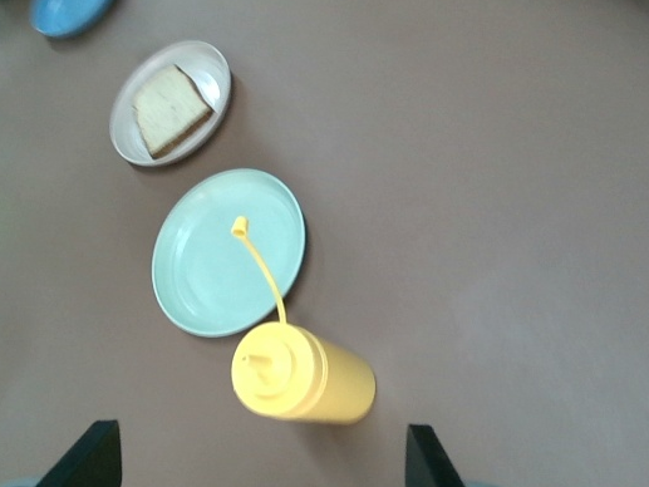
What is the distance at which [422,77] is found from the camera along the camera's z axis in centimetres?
56.3

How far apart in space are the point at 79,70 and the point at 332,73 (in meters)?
0.492

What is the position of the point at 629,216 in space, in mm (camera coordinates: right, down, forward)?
(262, -23, 428)

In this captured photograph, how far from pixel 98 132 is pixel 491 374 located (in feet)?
2.162

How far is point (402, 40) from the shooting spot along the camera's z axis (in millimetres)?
592

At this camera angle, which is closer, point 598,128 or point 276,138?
point 598,128

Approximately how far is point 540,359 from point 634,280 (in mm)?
100

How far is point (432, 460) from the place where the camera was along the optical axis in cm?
12.3

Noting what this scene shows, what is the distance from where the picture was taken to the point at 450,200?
0.493m

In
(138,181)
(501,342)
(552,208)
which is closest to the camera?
(501,342)

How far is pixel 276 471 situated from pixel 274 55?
51.8 centimetres

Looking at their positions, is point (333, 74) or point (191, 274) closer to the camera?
point (191, 274)

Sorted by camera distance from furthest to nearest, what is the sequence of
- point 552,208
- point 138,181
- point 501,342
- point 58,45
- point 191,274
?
point 58,45
point 138,181
point 191,274
point 552,208
point 501,342

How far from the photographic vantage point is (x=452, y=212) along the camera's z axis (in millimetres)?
487

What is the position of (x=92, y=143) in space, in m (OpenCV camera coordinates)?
(-0.361, -0.155, 0.740)

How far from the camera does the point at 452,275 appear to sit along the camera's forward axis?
18.22 inches

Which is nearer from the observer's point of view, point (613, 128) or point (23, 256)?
point (613, 128)

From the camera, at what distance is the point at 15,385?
2.009ft

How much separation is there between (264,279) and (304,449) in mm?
180

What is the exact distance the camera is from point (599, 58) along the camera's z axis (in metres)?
0.494

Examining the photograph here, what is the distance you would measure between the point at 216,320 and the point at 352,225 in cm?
17.9

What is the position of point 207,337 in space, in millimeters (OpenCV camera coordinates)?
(-131, 105, 535)

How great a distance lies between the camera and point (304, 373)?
31.0 centimetres
